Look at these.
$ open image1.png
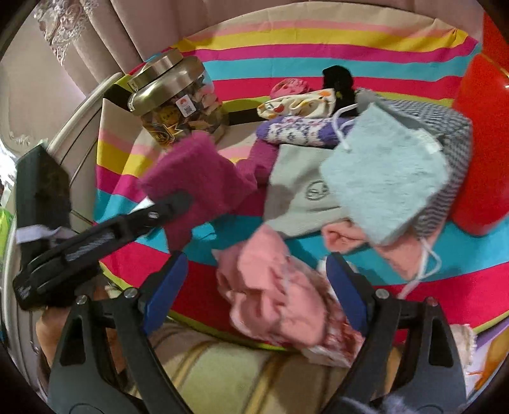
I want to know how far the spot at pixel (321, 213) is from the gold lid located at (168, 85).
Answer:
247 mm
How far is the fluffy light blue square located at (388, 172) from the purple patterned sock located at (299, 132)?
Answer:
111 mm
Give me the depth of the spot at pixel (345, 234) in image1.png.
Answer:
156 mm
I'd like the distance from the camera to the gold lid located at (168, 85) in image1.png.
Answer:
212 mm
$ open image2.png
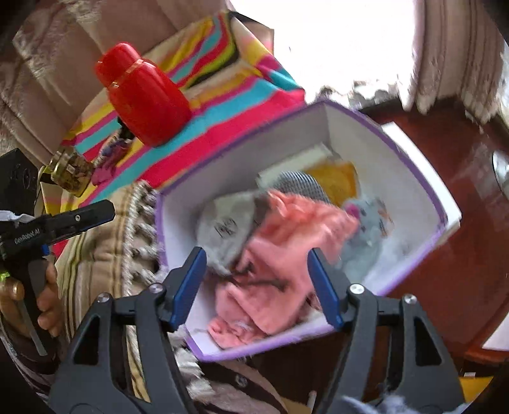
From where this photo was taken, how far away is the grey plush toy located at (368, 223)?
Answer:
228 mm
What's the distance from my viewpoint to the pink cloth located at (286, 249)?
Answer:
206 mm
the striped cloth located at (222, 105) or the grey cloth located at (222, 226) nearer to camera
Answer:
the grey cloth
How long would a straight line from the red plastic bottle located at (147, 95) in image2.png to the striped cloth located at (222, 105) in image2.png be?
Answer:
147 mm
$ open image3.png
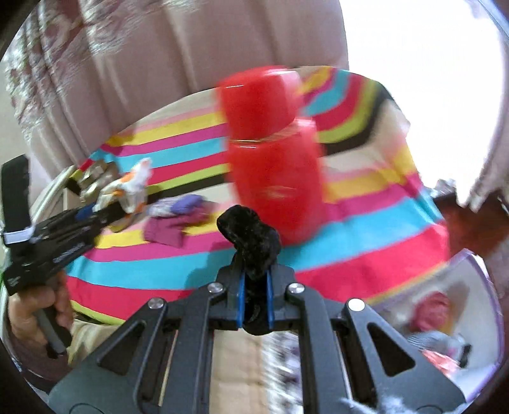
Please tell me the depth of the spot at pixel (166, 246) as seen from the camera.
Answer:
332 mm
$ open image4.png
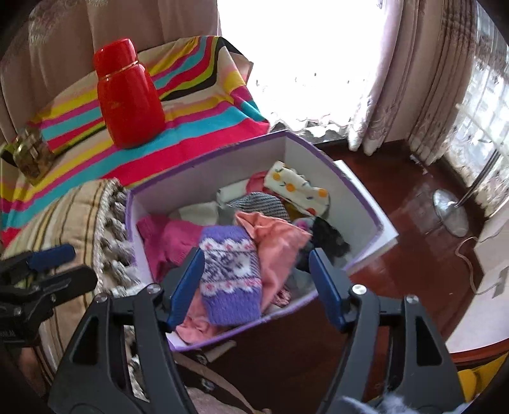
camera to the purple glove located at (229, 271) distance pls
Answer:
223 mm
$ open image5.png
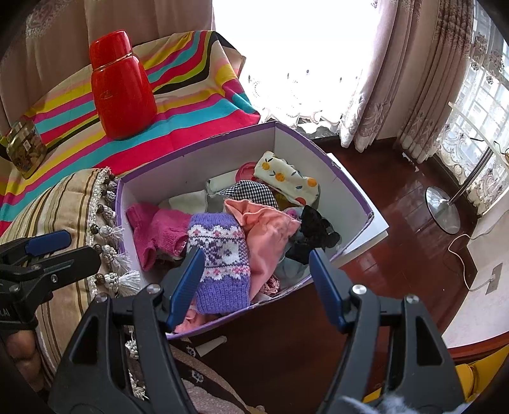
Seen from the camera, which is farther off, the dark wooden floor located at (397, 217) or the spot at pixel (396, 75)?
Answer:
the dark wooden floor located at (397, 217)
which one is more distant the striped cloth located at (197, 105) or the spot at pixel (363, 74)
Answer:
the spot at pixel (363, 74)
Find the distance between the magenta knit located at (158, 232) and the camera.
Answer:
241 mm
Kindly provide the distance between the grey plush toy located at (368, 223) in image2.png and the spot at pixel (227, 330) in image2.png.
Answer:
226 mm
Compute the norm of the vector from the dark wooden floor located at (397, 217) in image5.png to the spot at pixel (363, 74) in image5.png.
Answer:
853 mm
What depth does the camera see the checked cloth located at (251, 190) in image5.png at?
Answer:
283 mm
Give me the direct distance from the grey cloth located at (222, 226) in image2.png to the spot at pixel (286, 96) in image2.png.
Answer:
229 mm
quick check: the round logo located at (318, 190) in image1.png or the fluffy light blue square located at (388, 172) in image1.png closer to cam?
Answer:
the fluffy light blue square
